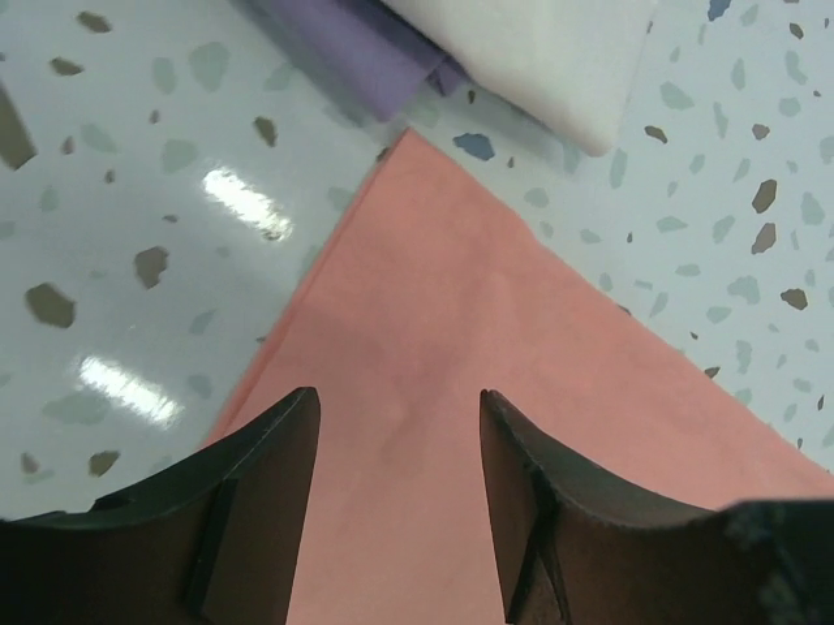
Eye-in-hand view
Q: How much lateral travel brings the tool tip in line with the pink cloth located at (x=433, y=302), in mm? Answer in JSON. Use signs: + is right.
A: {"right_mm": 12}
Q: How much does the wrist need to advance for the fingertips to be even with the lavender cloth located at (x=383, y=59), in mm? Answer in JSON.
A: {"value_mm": 119}
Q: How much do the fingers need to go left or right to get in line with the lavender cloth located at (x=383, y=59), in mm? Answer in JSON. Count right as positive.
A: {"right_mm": -7}
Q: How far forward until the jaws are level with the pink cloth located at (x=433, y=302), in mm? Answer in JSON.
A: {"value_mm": 74}
